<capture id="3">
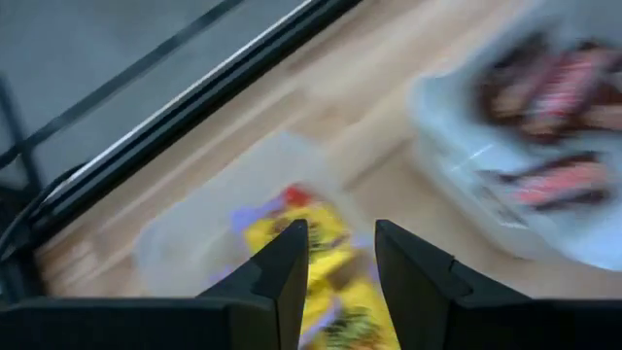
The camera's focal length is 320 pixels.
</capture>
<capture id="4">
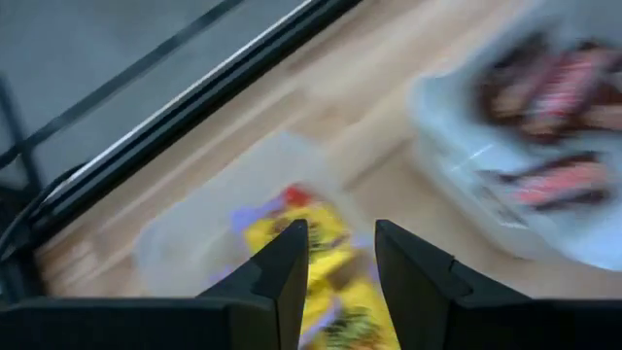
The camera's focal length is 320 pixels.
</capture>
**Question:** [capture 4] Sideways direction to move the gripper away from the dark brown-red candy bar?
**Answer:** Left

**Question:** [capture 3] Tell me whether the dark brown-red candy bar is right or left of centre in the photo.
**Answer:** Right

